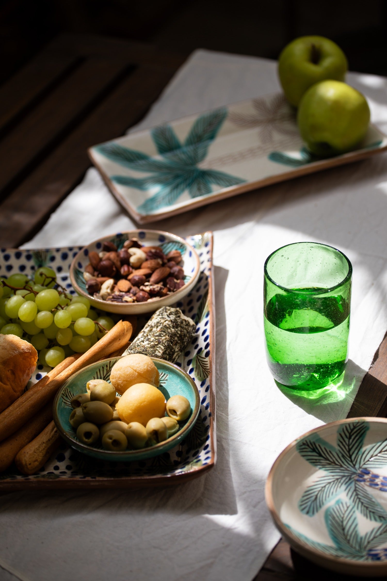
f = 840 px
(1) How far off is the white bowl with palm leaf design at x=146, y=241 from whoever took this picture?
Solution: That's 838 mm.
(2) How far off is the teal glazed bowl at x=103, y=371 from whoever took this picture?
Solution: That's 682 mm.
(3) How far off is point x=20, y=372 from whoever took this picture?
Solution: That's 684 mm.
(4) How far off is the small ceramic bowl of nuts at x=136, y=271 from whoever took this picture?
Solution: That's 796 mm.
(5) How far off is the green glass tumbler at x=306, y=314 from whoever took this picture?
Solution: That's 661 mm.
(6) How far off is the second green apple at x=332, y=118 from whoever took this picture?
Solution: That's 911 mm.
